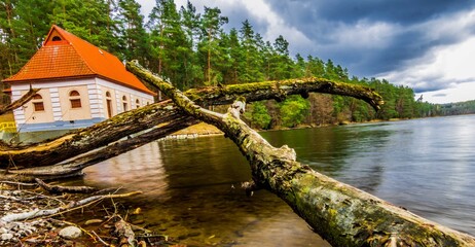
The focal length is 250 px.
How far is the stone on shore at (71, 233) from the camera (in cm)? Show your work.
Endpoints: (58, 232), (82, 232)
True size: about 31.3 cm
Apparent size = 82 - 58 = 24 px
Distance = focal length * true size / apparent size = 250 * 31.3 / 24 = 326.0 cm
